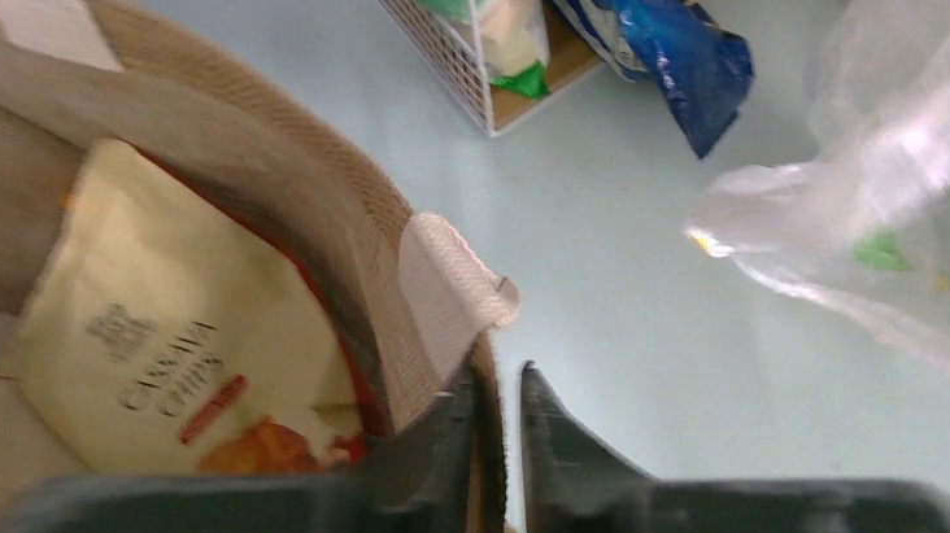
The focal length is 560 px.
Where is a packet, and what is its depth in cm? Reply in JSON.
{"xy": [178, 363], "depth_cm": 27.7}
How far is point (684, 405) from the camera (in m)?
0.358
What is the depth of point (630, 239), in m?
0.386
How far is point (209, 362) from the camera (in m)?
0.276
